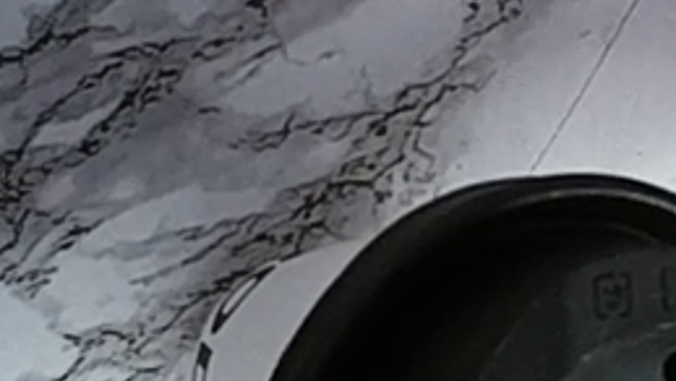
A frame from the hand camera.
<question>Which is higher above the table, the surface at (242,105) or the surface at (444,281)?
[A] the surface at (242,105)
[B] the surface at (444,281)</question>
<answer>[B]</answer>
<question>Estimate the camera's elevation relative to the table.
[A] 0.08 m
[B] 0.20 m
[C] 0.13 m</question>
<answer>[B]</answer>
